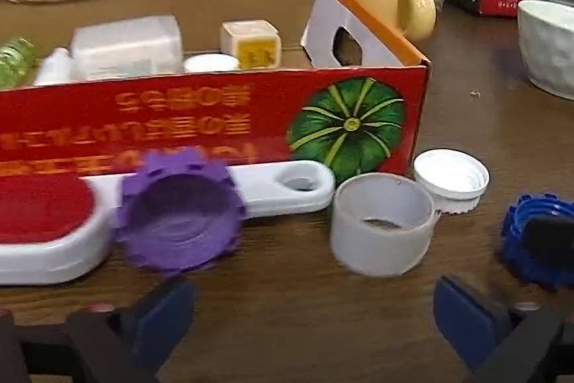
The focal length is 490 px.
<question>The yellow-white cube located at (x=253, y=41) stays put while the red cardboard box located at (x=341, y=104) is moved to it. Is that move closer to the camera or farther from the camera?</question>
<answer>farther</answer>
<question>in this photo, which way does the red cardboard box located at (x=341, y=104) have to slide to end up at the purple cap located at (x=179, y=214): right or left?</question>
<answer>left</answer>
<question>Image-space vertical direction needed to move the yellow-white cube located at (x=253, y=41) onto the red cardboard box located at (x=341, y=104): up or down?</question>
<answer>down</answer>
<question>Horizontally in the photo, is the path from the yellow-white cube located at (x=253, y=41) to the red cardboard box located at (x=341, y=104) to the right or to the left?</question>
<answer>right</answer>
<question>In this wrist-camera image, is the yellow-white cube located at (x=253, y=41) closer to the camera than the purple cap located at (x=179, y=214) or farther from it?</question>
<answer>farther</answer>
